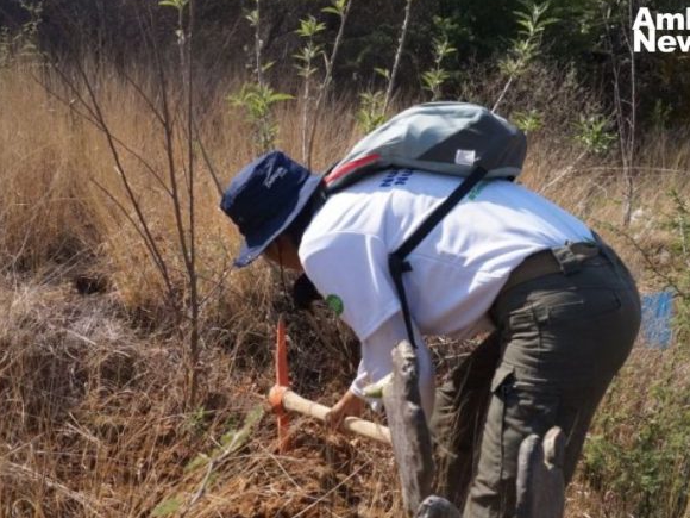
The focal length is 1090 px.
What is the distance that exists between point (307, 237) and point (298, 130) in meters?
3.29

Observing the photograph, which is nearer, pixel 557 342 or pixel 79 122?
pixel 557 342

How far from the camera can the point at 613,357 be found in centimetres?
257

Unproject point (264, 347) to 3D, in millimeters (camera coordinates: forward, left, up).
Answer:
(4113, 303, -332)

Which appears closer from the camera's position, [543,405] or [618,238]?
[543,405]

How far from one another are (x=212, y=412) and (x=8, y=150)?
1.90 metres

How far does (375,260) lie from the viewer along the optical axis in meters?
2.46

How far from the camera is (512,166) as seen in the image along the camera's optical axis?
2.72 m

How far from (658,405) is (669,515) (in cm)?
43

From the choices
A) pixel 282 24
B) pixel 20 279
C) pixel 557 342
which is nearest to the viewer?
pixel 557 342

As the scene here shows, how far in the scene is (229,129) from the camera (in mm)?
5693

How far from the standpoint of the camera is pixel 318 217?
2568 mm

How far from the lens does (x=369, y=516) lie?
9.64ft

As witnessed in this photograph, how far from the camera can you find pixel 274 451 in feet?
11.2

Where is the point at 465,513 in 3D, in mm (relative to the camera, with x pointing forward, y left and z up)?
(2658, -290, -614)

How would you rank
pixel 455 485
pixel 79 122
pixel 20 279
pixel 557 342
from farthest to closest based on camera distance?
pixel 79 122 > pixel 20 279 > pixel 455 485 > pixel 557 342

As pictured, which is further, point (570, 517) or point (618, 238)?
point (618, 238)

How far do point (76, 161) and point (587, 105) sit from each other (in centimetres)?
419

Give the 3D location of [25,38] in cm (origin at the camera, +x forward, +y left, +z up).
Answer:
(818, 242, 167)

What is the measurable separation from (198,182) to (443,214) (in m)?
2.40

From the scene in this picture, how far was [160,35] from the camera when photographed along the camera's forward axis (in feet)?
31.2

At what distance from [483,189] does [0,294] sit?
2067 millimetres

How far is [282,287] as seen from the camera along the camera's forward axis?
13.6 ft
